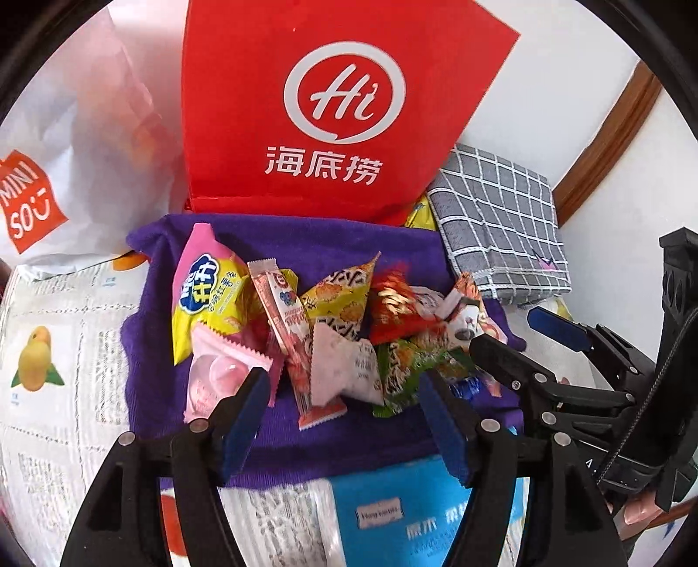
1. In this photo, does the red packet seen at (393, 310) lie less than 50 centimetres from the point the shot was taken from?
Yes
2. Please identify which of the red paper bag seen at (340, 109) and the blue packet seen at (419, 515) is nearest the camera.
The blue packet
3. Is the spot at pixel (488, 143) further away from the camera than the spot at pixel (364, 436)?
Yes
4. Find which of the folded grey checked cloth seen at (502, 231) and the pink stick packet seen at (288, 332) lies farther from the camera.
The folded grey checked cloth
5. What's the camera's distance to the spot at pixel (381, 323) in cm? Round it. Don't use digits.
Twenty-one centimetres
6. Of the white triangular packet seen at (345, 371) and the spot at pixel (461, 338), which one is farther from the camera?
The spot at pixel (461, 338)
